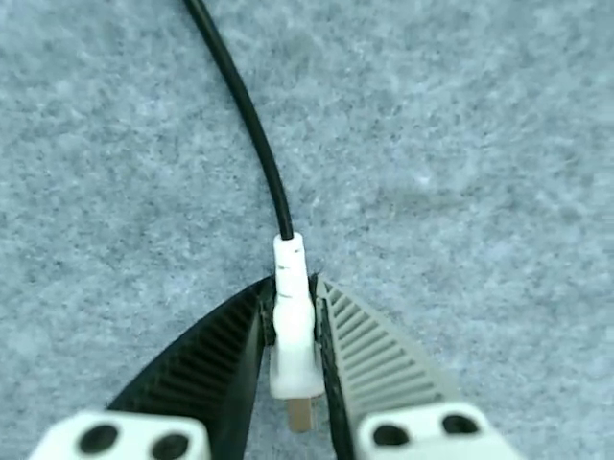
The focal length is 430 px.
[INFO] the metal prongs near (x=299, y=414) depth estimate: 12.2 cm.
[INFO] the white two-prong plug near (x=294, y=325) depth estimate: 11.3 cm.
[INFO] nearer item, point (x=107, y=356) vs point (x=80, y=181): Point (x=80, y=181).
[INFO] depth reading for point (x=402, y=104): 9.5 cm.
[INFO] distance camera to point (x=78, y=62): 8.7 cm.
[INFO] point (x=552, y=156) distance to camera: 10.2 cm.
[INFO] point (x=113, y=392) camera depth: 13.2 cm.
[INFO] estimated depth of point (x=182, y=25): 8.5 cm.
